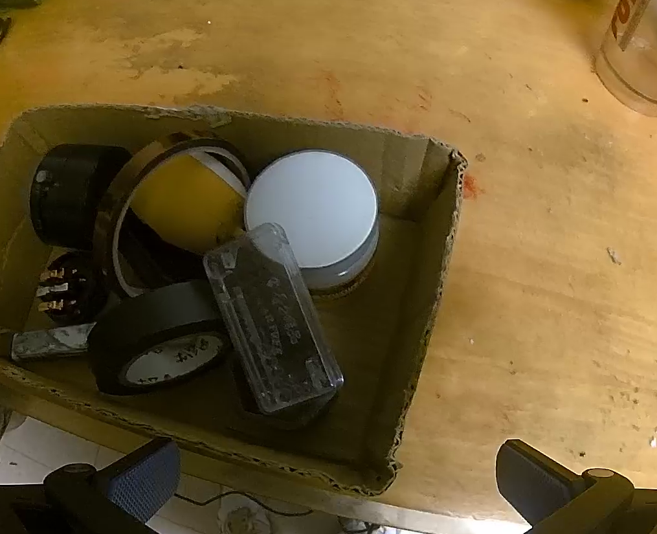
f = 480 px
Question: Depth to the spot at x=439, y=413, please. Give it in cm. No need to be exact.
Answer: The spot at x=439, y=413 sits about 23 centimetres away.

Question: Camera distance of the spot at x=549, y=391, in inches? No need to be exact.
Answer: Around 9 inches.

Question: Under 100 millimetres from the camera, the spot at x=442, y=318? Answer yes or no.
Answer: no

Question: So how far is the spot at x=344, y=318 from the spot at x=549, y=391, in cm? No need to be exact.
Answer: Just about 11 centimetres.

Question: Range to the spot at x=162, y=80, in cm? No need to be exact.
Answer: Somewhere near 32 centimetres.

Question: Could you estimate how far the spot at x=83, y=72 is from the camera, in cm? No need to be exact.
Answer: I'd estimate 33 centimetres.

